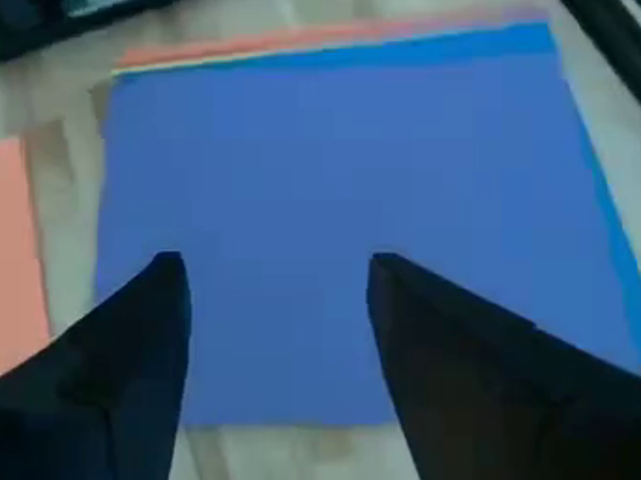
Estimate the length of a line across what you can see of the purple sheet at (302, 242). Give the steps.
Actual size: about 30.8 cm
Edge pixels: (98, 273), (608, 196)
Apparent size = sqrt((608 - 98)^2 + (273 - 196)^2) = 516 px
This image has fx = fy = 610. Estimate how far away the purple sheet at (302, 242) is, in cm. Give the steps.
Depth = focal length * actual size / apparent size = 610 * 30.8 / 516 = 36.4 cm
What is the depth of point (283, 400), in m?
0.332
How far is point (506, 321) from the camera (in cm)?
7.7
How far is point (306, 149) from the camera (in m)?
0.394
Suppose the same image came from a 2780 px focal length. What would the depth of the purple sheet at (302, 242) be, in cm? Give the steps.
Depth = focal length * actual size / apparent size = 2780 * 30.8 / 516 = 165.9 cm
